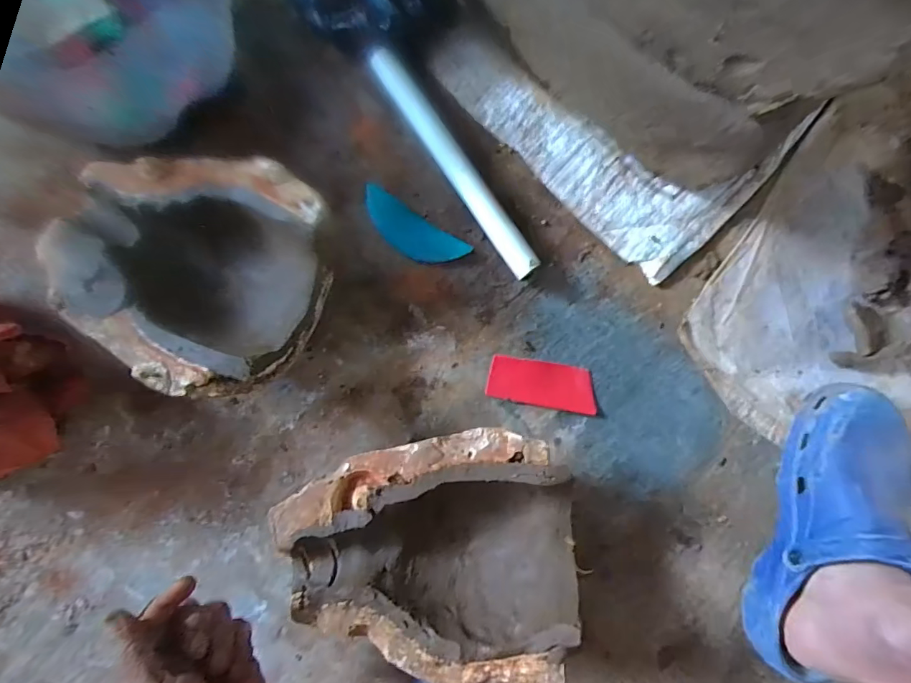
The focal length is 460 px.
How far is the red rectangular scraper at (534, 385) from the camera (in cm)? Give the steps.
Opposite edges: (488, 373), (594, 393)
Real size ≈ 10.9 cm
Size in the image = √((594 - 488)² + (393 - 373)²) = 108 px
Distance = focal length · real size / size in the image = 460 · 10.9 / 108 = 46.4 cm
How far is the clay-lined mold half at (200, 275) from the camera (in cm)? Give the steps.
Opposite edges: (45, 275), (332, 275)
Real size ≈ 25.4 cm
Size in the image = 332 - 45 = 287 px
Distance = focal length · real size / size in the image = 460 · 25.4 / 287 = 40.7 cm
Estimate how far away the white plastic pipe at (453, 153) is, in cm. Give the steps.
Opposite edges: (372, 46), (529, 273)
Real size ≈ 27.7 cm
Size in the image = √((529 - 372)² + (273 - 46)²) = 276 px
Distance = focal length · real size / size in the image = 460 · 27.7 / 276 = 46.2 cm
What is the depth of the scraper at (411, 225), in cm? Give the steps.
Opposite edges: (365, 185), (470, 254)
Real size ≈ 12.6 cm
Size in the image = √((470 - 365)² + (254 - 185)²) = 126 px
Distance = focal length · real size / size in the image = 460 · 12.6 / 126 = 46.0 cm
